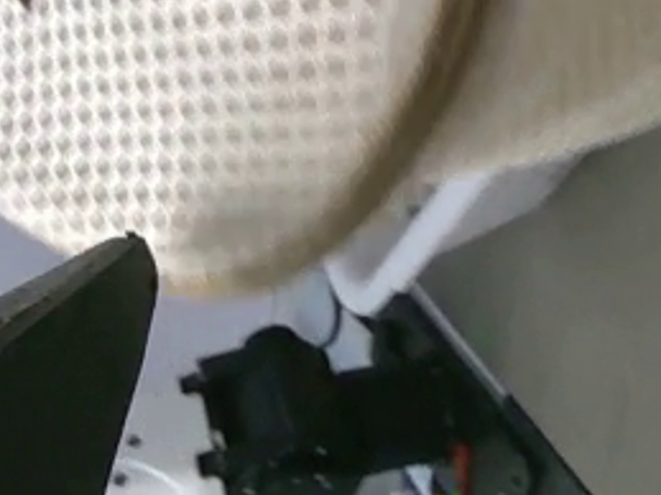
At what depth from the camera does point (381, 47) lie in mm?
126

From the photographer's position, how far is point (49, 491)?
0.395ft

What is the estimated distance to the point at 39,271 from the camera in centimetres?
83.3

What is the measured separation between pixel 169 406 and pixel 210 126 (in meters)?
0.42

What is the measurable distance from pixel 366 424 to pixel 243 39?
1.495ft

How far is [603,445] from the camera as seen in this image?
18.92 inches

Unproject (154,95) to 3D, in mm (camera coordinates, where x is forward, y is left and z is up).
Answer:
(154, 26, 23)

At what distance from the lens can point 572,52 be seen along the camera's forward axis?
0.14 meters

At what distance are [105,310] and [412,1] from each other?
5.6 centimetres

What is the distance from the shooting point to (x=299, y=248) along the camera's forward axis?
0.15 meters

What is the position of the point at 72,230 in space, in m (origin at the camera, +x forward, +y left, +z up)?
(0.174, 0.042, 0.003)

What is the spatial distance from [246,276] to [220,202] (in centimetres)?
1.2

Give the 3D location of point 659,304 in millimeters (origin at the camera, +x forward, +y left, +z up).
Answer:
(427, -143, -25)

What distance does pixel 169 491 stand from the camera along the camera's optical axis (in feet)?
1.74

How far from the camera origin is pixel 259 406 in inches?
21.53

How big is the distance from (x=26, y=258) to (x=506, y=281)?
43.0 centimetres

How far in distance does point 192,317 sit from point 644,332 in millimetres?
535

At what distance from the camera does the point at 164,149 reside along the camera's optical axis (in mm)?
156
